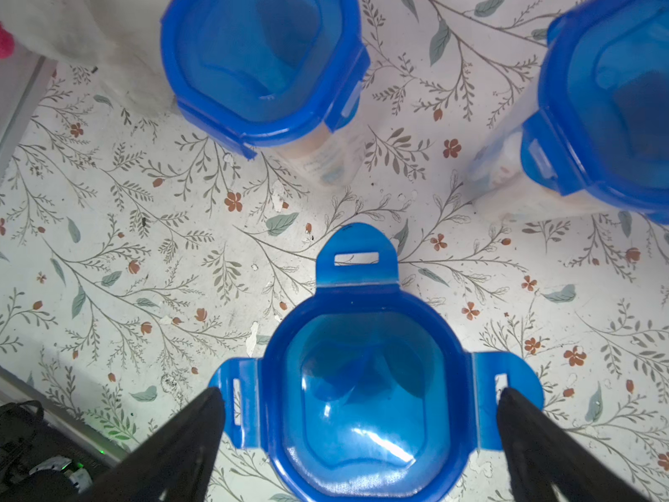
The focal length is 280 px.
Input: sideways offset the blue lid @ column 257, row 77 vs gripper
Answer in inches.
Output: left: 1.8
Input: Is the gripper going to be short of the blue lid @ column 257, row 77 even after moving 4 inches in the direction it points?
Output: No
